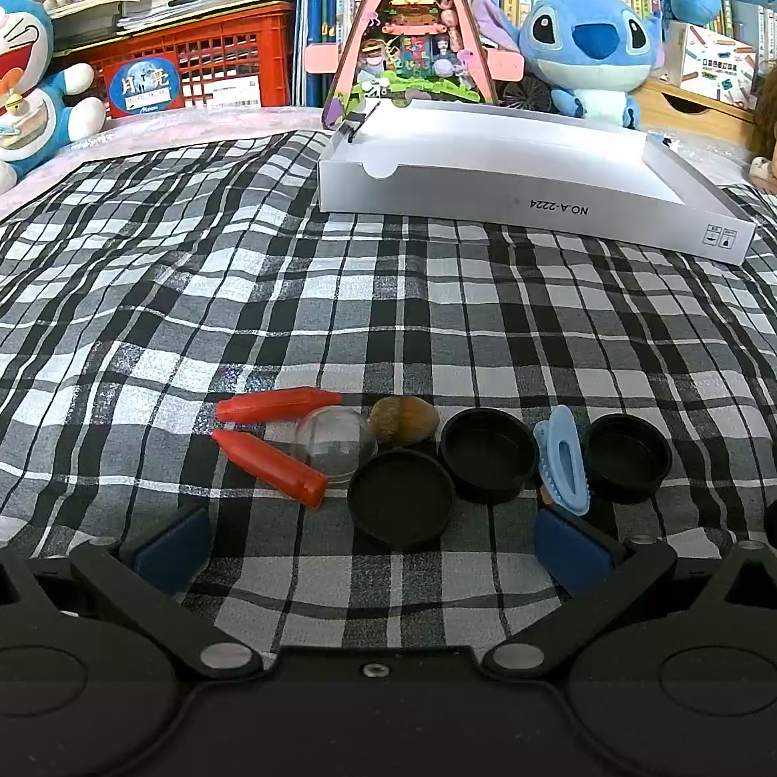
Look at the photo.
The blue hair clip at 563,460 is at a depth of 16.0 cm.
The acorn at 404,420 measures 2.5 cm across.
The distance separating the blue hair clip at 563,460 and the acorn at 404,420 is roughly 5.6 cm.
As far as I can tell, the red crate at 206,63 is 48.5 cm from the camera.
